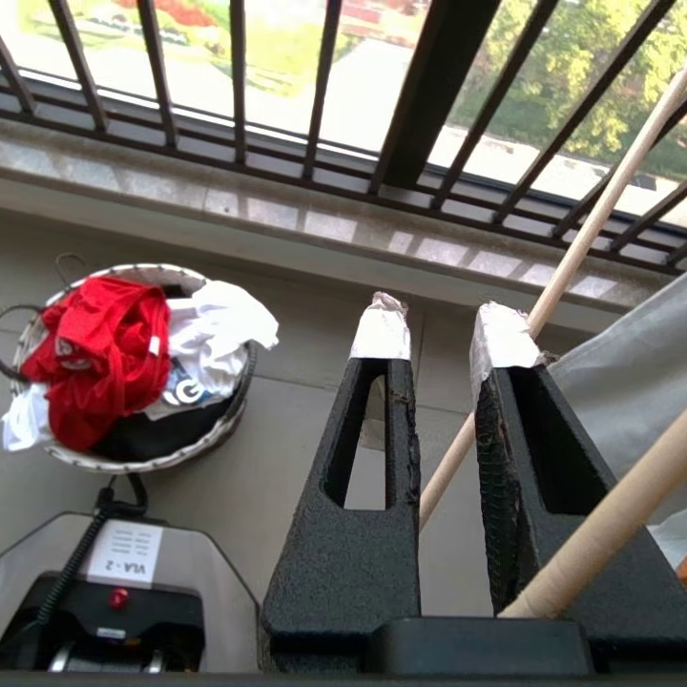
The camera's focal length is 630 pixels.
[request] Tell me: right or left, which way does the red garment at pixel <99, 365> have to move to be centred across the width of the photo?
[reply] right
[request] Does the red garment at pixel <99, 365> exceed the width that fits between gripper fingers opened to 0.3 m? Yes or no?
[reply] no
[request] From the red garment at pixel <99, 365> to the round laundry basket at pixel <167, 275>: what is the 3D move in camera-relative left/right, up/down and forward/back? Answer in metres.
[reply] 0.041 m to the right, 0.150 m up and 0.165 m forward
